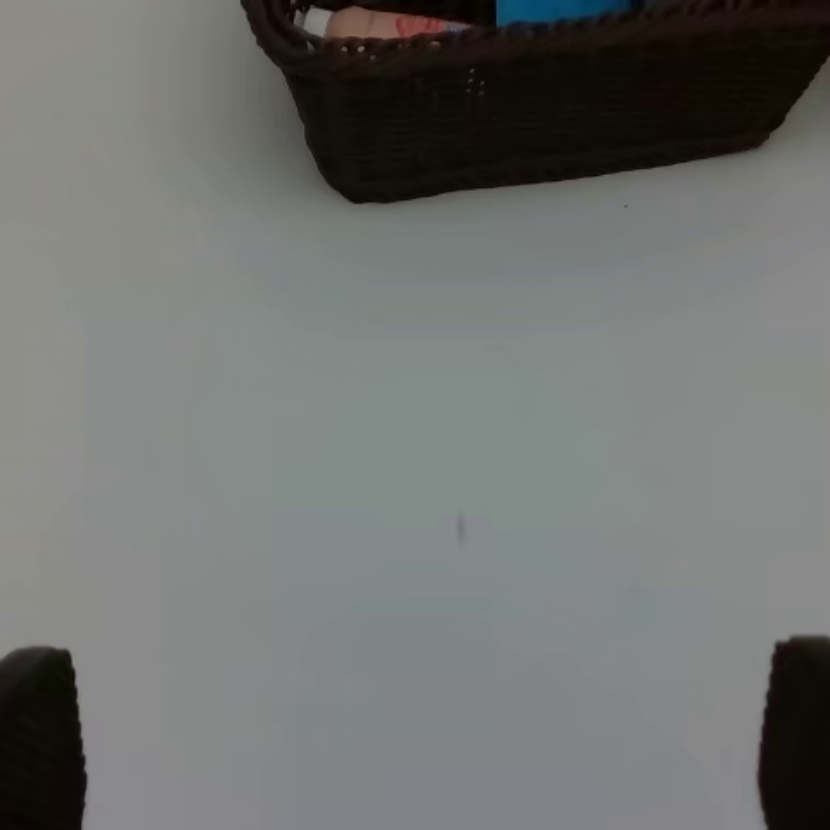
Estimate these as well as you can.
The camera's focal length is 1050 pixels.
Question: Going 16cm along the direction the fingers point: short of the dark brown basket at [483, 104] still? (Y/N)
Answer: Y.

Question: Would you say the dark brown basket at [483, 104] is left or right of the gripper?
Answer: Right.

